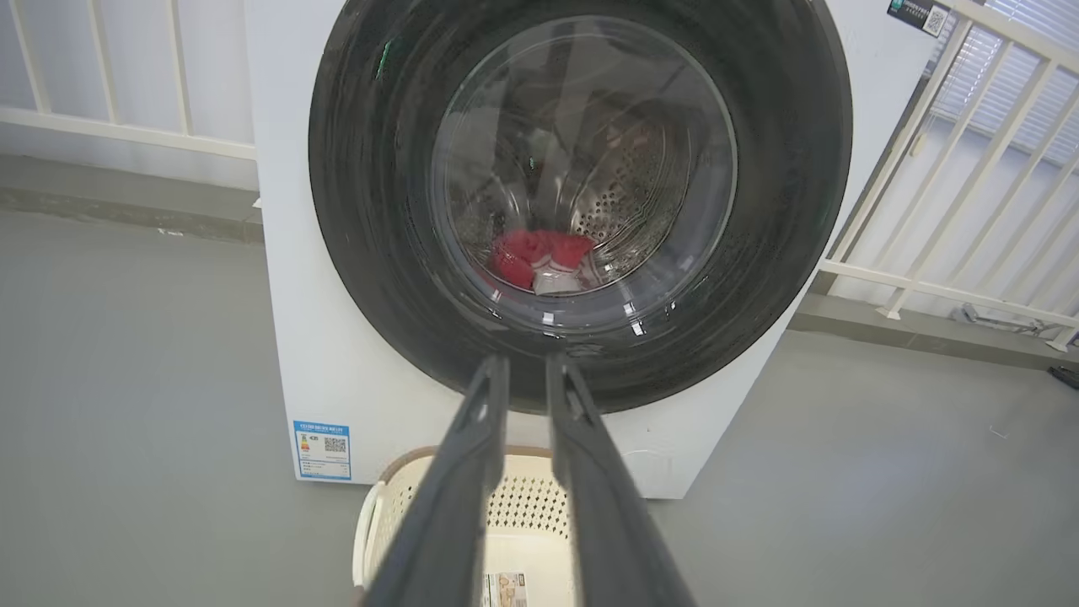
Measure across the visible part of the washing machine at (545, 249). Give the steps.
Actual size ~ 53.0 cm
Endpoints: (266, 249), (824, 249)
Apparent size = 824 - 266 = 558 px
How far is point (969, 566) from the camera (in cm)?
64.5
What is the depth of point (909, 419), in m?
1.00
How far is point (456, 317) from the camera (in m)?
0.42
